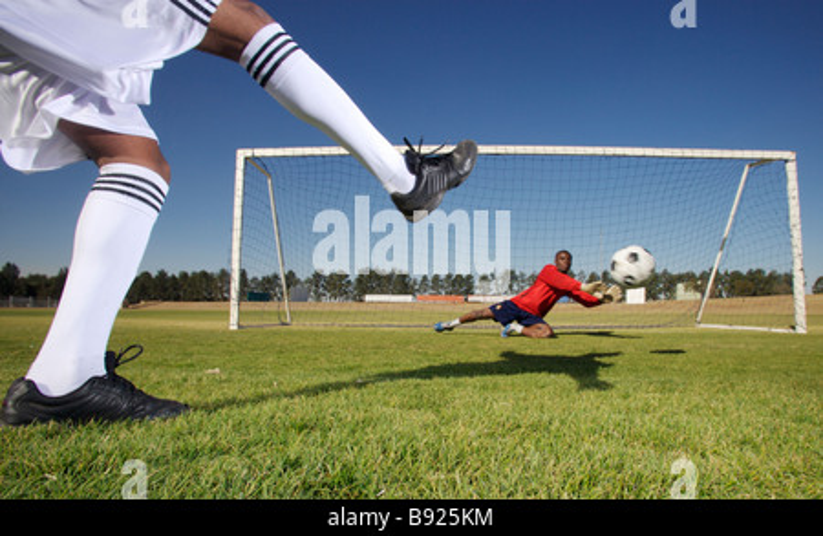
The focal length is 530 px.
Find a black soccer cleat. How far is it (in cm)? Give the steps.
Location: (434, 178)
Edge pixels: (399, 209), (472, 141)
Size in the image = √((472 − 399)² + (209 − 141)²) = 100 px
Physical size ≈ 22.8 cm
Distance from the camera = focal length × physical size / size in the image = 530 × 22.8 / 100 = 120.8 cm
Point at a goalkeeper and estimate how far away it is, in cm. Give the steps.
Location: (540, 300)
Edge pixels: (438, 332), (617, 286)
Size in the image = √((617 − 438)² + (332 − 286)²) = 185 px
Physical size ≈ 152.2 cm
Distance from the camera = focal length × physical size / size in the image = 530 × 152.2 / 185 = 436.0 cm
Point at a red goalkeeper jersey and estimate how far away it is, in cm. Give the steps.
Location: (551, 291)
Edge pixels: (513, 299), (597, 299)
Size in the image = 597 − 513 = 84 px
Physical size ≈ 69.1 cm
Distance from the camera = focal length × physical size / size in the image = 530 × 69.1 / 84 = 436.0 cm
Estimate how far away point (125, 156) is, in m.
1.083
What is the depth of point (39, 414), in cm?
100.8
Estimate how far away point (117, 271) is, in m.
1.037
